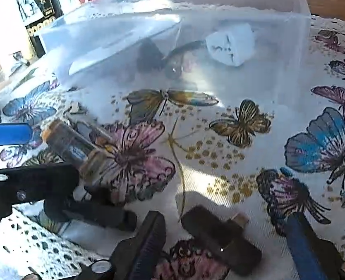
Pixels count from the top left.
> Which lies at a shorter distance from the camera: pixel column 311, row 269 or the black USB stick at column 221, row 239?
pixel column 311, row 269
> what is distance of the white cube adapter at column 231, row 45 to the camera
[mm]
167 millimetres
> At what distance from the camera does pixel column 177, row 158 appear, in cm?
16 centimetres
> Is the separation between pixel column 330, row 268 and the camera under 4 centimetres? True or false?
false
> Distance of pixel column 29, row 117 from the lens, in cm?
25 centimetres
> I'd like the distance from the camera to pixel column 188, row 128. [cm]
18 centimetres
